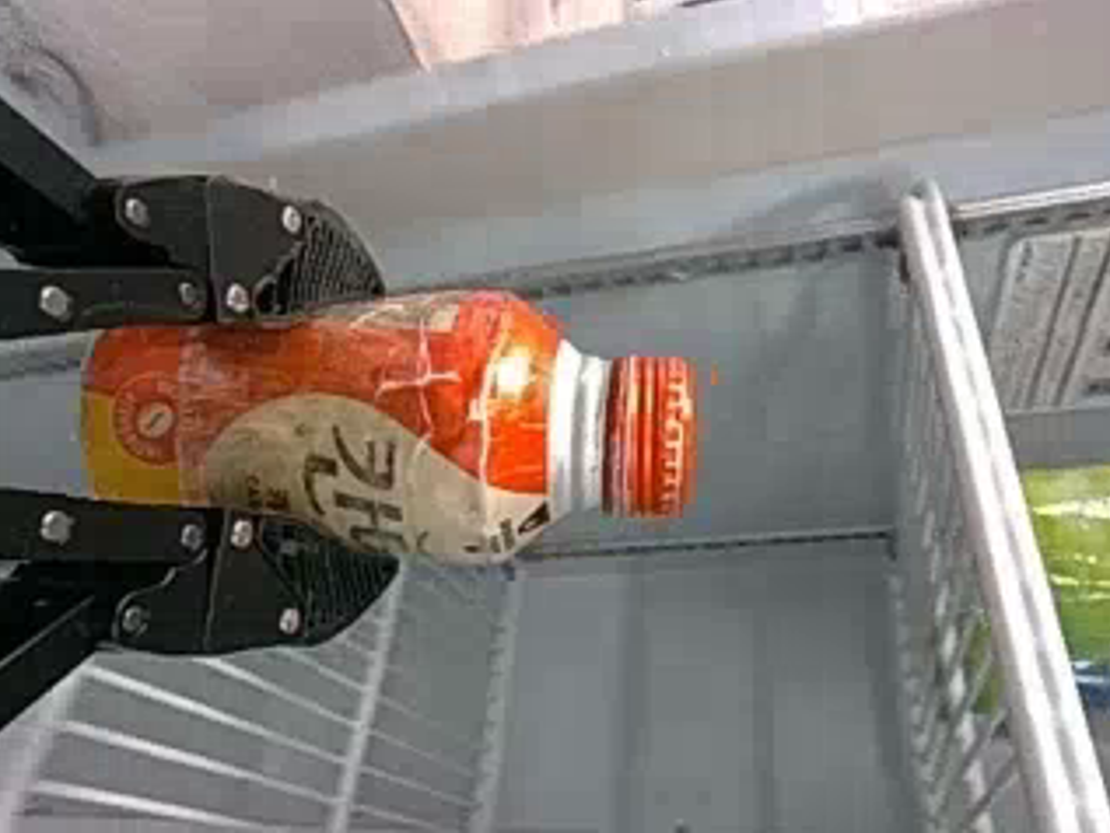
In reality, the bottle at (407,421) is 4.9 cm wide.
